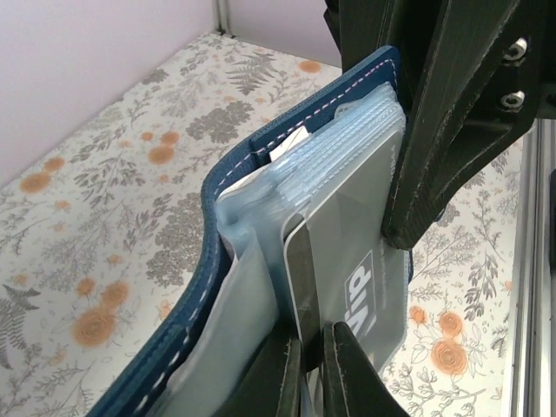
The spot at pixel 191,196 has a depth from the camera of 55.8 cm.
The spot at pixel 528,213 lies at a distance from the spot at pixel 191,196 of about 50.2 cm.
Given the spot at pixel 212,361 and the spot at pixel 433,153, the farther one from the lens is the spot at pixel 433,153.
The range from the camera to the spot at pixel 462,47 is 9.5 cm.
The spot at pixel 162,29 is at a depth of 75.0 cm.
